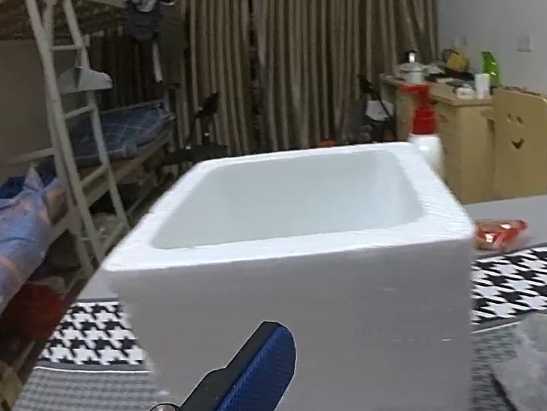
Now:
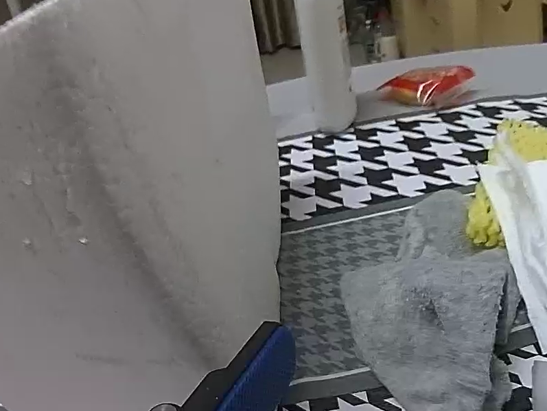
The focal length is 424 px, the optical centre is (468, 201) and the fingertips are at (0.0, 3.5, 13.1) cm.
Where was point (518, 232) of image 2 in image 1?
out of view
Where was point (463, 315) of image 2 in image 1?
out of view
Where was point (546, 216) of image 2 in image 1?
out of view
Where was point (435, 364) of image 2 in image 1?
out of view
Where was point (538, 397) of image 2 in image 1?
out of view
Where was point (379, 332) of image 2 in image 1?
[528, 393]
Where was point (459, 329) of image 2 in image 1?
out of view
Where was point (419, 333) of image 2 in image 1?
out of view
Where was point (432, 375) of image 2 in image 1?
out of view
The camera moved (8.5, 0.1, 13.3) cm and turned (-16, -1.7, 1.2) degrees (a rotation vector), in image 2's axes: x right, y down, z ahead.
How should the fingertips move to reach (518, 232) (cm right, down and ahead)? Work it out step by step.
Match in image 1: out of view, so can't triangulate
Estimated depth ≈ 19.4 cm
Right of the camera = (x - centre x) × depth / focal length = (518 - 468) × 19.4 / 424 = 2.3 cm
Down from the camera = (y - centre y) × depth / focal length = (232 - 201) × 19.4 / 424 = 1.4 cm
Offset = (right, down, depth) - fingertips = (2.3, 1.4, 19.4) - (0.0, 3.5, 13.1) = (2.3, -2.1, 6.3) cm
Between the fingers? no
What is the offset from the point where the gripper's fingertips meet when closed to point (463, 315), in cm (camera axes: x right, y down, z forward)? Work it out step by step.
Match in image 1: out of view, so can't triangulate
Estimated depth ≈ 13.7 cm
Right of the camera = (x - centre x) × depth / focal length = (463 - 468) × 13.7 / 424 = -0.2 cm
Down from the camera = (y - centre y) × depth / focal length = (315 - 201) × 13.7 / 424 = 3.7 cm
Offset = (right, down, depth) - fingertips = (-0.2, 3.7, 13.7) - (0.0, 3.5, 13.1) = (-0.2, 0.2, 0.6) cm
Between the fingers? maybe
